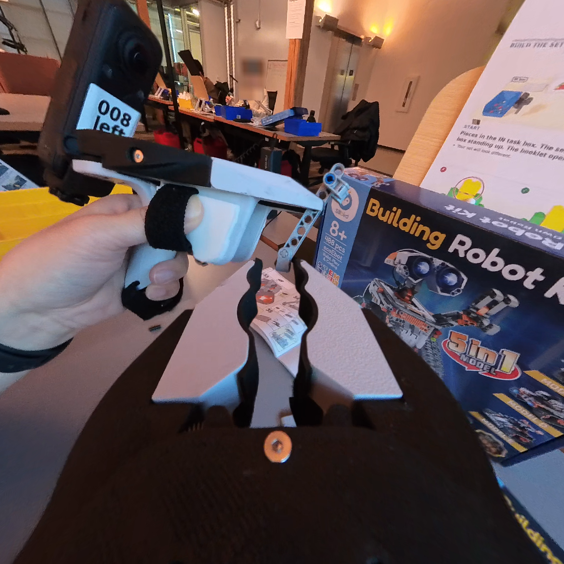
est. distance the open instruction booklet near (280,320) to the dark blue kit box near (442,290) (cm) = 21.4
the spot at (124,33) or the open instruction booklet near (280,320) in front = spot at (124,33)
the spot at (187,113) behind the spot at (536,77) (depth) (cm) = 266.4
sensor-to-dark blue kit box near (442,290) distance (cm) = 24.1
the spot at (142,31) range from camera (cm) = 15.0
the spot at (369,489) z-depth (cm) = 4.4
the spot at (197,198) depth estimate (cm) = 13.6
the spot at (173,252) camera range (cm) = 17.1
